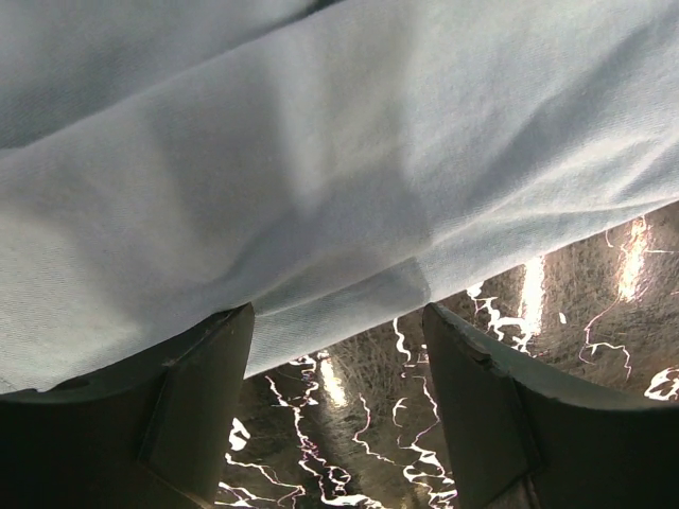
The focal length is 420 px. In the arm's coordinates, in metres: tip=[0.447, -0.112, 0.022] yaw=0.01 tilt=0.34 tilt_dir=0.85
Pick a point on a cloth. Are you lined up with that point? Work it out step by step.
Cloth: pixel (335, 167)
Where the gripper would land: (332, 300)
Error right in the image: about 0.001 m
Error up in the image: about 0.054 m
Image right, in the arm's axes = (cos(yaw), sin(yaw)) = (cos(0.01), sin(0.01)) = (1.000, 0.010)
Image up, in the arm's axes = (-sin(yaw), cos(yaw)) = (-0.010, 1.000)
Move = error right * image right + error up * image up = 0.001 * (1.000, 0.010) + 0.054 * (-0.010, 1.000) = (0.000, 0.054) m
New position = tip + move = (0.447, -0.112) + (0.000, 0.054) = (0.447, -0.058) m
Distance to move = sqrt(0.000^2 + 0.054^2) = 0.054 m
Lined up (within 0.02 m)? 0.054 >= 0.02, so no
